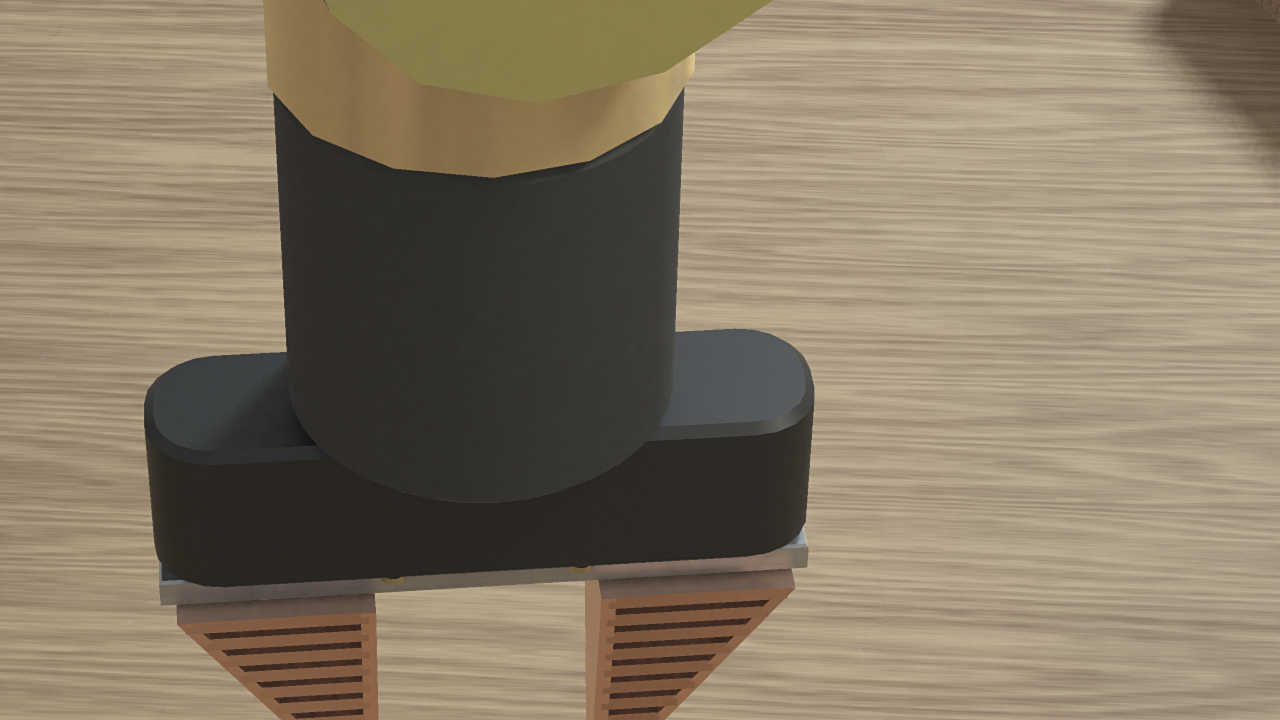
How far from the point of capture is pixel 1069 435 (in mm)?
1227

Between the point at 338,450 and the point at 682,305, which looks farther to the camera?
the point at 682,305

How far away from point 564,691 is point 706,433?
0.539 meters

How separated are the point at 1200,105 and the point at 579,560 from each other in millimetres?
799

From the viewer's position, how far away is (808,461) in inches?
24.48

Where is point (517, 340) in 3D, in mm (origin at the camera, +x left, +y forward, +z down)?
(20, 563, -3)

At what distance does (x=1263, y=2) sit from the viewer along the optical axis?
142.0 centimetres

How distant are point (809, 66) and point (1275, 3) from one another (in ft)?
0.639

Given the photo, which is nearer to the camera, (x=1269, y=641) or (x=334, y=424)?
(x=334, y=424)

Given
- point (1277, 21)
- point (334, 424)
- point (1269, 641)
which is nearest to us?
point (334, 424)

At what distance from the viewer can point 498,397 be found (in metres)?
0.570

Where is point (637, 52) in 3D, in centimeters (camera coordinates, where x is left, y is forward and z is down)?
(0.0, 51.7, -4.6)

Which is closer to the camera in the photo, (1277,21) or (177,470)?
(177,470)

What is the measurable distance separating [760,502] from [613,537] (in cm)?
2.7

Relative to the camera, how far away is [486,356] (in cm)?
56.4

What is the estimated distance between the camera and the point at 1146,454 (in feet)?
4.002

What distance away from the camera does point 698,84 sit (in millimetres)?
1383

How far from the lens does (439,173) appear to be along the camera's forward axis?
54.3 centimetres

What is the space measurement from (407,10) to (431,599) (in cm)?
68.5

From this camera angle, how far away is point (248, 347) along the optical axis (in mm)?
1263

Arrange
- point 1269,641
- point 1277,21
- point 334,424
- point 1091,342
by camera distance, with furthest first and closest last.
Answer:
1. point 1277,21
2. point 1091,342
3. point 1269,641
4. point 334,424

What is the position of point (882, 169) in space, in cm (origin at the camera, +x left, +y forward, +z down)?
(-9.4, 134.1, -7.4)

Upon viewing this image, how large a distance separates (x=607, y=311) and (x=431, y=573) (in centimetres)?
7.5
